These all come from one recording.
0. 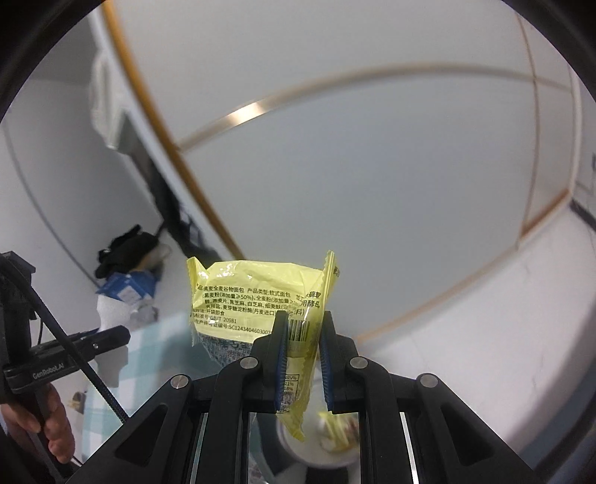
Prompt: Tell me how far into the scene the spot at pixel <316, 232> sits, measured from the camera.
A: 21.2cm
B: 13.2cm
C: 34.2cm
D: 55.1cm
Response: C

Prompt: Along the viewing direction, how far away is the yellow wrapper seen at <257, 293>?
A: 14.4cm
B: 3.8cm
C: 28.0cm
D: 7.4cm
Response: A

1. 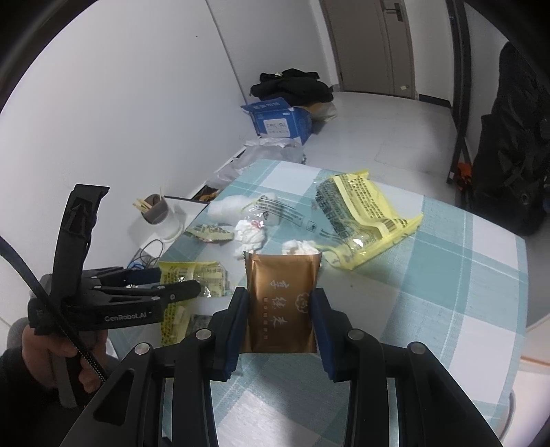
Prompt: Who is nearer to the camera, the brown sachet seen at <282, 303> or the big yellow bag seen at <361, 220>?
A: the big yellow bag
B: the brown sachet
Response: B

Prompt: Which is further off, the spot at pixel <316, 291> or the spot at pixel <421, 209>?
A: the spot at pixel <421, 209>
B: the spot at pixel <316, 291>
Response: A

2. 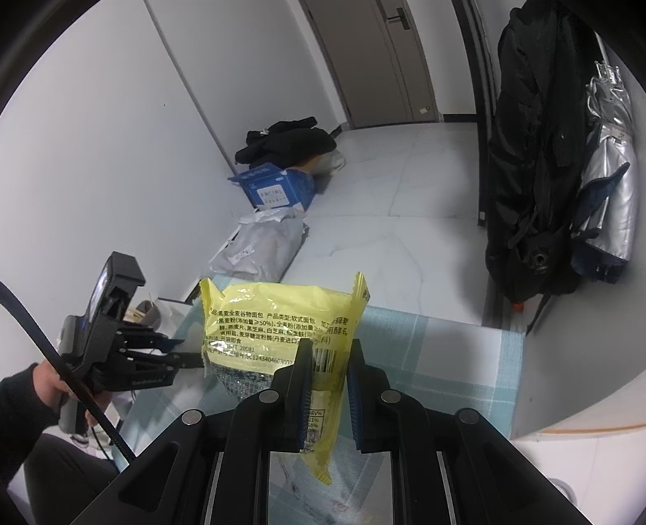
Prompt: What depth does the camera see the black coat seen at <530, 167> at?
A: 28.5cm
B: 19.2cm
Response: B

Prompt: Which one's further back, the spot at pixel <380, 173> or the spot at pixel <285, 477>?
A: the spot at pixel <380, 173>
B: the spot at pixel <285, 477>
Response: A

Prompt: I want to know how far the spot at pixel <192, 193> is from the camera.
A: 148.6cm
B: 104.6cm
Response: B

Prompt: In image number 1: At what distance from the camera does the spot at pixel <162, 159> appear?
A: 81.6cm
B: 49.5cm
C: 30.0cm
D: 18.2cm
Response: A

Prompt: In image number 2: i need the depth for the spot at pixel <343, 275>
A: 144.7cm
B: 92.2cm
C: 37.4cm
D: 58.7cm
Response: B

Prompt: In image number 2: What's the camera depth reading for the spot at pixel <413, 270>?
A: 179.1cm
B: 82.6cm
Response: B

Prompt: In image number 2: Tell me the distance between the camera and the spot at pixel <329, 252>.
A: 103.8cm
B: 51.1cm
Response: A

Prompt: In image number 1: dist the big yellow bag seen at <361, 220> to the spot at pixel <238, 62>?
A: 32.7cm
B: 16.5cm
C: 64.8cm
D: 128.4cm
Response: D

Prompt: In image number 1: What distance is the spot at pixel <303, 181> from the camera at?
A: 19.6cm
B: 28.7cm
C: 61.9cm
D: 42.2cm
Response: B

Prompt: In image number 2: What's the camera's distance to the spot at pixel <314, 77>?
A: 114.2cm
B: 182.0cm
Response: B

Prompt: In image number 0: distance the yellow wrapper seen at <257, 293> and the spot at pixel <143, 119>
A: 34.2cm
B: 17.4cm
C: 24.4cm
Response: C

